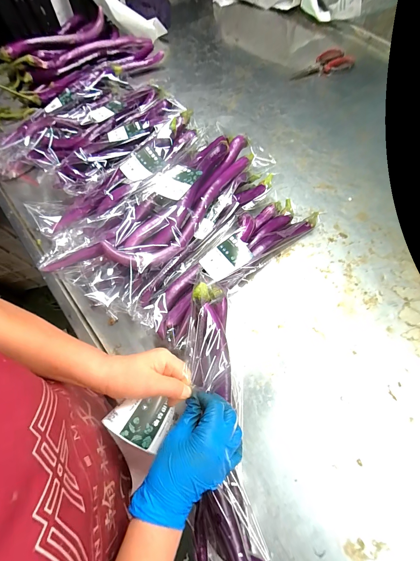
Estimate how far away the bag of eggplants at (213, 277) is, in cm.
46.3
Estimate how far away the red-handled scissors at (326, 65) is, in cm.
71.6
